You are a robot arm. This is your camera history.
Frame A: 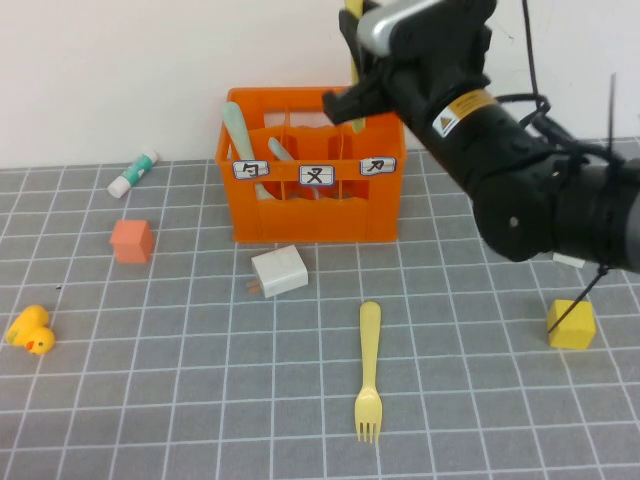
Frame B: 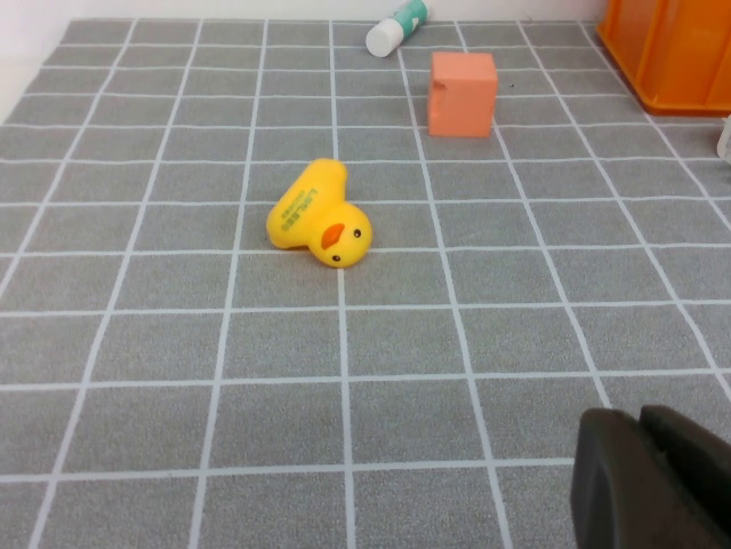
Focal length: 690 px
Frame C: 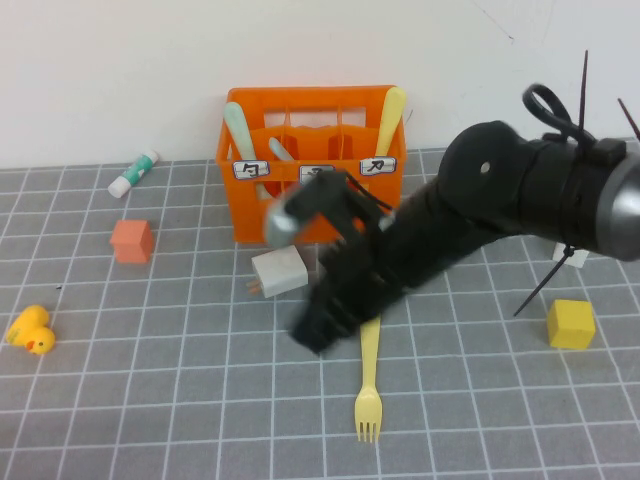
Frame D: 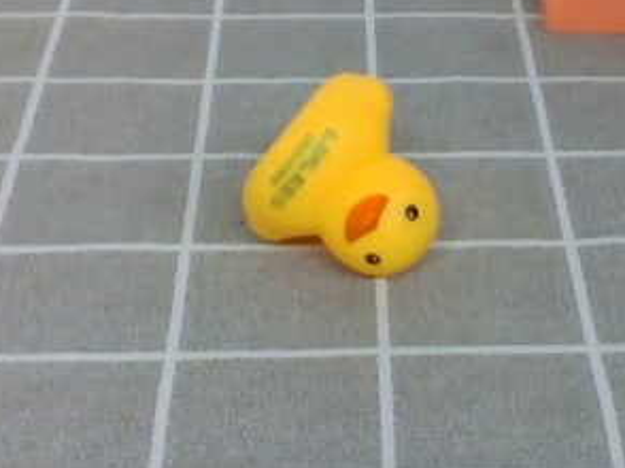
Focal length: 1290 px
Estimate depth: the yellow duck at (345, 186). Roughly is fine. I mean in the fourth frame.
31 centimeters
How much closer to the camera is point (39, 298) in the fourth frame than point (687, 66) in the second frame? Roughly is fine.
10 centimeters
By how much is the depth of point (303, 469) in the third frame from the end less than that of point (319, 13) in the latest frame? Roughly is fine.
19 centimeters
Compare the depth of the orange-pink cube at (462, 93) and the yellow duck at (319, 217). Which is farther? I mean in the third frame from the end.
the orange-pink cube
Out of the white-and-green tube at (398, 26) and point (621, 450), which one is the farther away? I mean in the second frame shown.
the white-and-green tube at (398, 26)
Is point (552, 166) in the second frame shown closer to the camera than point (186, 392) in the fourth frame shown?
no
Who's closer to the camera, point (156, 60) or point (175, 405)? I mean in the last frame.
point (175, 405)
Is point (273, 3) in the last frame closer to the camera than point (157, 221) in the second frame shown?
no
